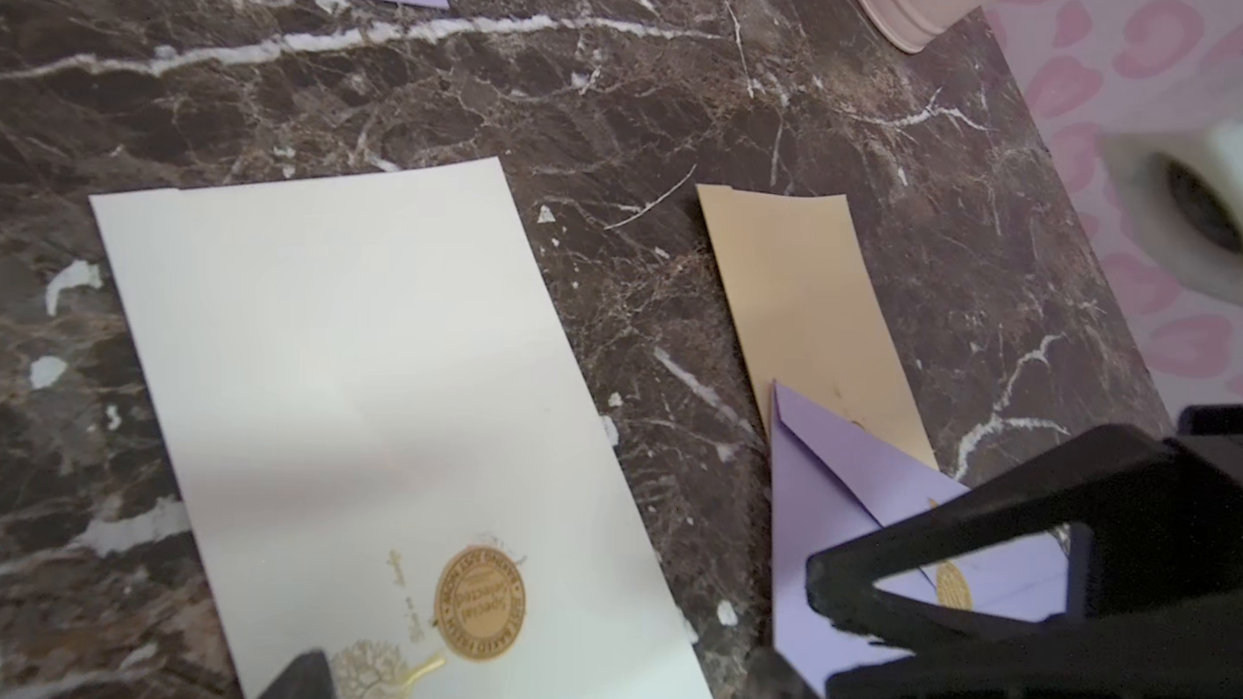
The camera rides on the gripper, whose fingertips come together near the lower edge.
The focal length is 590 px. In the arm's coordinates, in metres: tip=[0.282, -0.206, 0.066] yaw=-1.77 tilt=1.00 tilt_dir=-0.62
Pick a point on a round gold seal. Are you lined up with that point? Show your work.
Round gold seal: pixel (479, 594)
Going straight down, the gripper lands at: (418, 663)
Error right in the picture ≈ 0.014 m
Error up in the picture ≈ 0.014 m
Picture right, in the arm's axes = (cos(yaw), sin(yaw)) = (cos(-1.77), sin(-1.77)) = (-0.198, -0.980)
Picture up, in the arm's axes = (-sin(yaw), cos(yaw)) = (0.980, -0.198)
Move = error right × picture right + error up × picture up = 0.014 × (-0.198, -0.980) + 0.014 × (0.980, -0.198) = (0.011, -0.016) m
Target = tip + move = (0.282, -0.206) + (0.011, -0.016) = (0.293, -0.222) m
Length of the move = √(0.011² + (-0.016)²) = 0.019 m
Lined up (within 0.02 m)? 0.019 < 0.02, so yes
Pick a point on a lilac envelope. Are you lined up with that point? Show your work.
Lilac envelope: pixel (848, 484)
Going straight down, the gripper lands at: (418, 663)
Error right in the picture ≈ 0.163 m
Error up in the picture ≈ 0.052 m
Picture right, in the arm's axes = (cos(yaw), sin(yaw)) = (cos(-1.77), sin(-1.77)) = (-0.198, -0.980)
Picture up, in the arm's axes = (-sin(yaw), cos(yaw)) = (0.980, -0.198)
Move = error right × picture right + error up × picture up = 0.163 × (-0.198, -0.980) + 0.052 × (0.980, -0.198) = (0.019, -0.170) m
Target = tip + move = (0.282, -0.206) + (0.019, -0.170) = (0.301, -0.376) m
Length of the move = √(0.019² + (-0.170)²) = 0.171 m
Lined up (within 0.02 m)? 0.171 ≥ 0.02, so no
